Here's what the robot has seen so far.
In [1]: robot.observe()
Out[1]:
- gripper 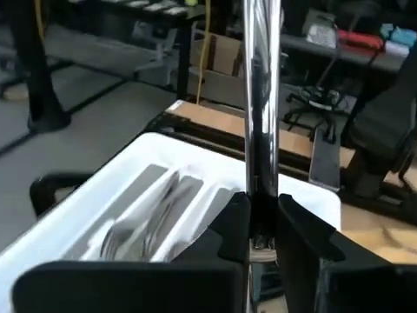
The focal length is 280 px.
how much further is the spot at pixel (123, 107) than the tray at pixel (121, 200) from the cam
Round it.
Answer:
194 cm.
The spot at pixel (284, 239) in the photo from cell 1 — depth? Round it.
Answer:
8 cm.
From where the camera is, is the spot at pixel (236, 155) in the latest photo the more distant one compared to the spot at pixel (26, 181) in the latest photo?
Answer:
No.
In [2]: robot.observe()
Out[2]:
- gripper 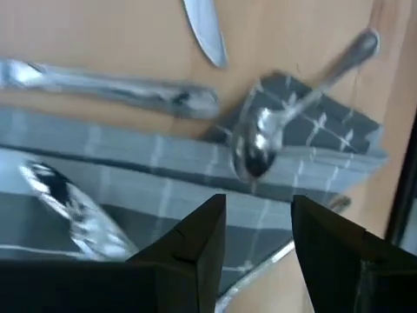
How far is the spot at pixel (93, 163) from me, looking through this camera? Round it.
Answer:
15 cm.
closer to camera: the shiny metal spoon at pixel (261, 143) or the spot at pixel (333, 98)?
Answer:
The shiny metal spoon at pixel (261, 143).
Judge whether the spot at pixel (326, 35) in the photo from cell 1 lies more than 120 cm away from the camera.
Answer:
No.
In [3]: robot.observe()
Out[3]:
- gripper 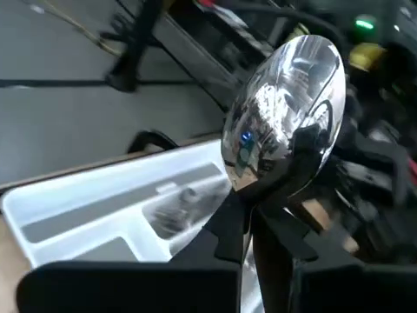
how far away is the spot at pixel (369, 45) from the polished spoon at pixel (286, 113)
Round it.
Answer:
20 cm.
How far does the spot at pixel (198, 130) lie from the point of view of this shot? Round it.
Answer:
233 cm.
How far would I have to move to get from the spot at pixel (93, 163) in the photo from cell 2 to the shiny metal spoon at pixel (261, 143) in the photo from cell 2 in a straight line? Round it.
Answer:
10 cm.
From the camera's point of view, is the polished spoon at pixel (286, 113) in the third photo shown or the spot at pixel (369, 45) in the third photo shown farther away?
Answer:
The spot at pixel (369, 45) in the third photo shown.
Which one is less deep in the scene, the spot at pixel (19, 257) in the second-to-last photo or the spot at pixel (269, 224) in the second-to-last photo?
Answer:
The spot at pixel (19, 257) in the second-to-last photo.
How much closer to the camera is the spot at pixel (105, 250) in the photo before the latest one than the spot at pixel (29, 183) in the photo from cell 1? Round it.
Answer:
140 cm.
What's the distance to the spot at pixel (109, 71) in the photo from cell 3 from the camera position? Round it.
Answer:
219 cm.
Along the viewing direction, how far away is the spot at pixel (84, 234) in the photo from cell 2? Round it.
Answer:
15 cm.
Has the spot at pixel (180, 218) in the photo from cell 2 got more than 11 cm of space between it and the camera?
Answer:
Yes.
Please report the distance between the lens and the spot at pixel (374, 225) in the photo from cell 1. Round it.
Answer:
40 cm.
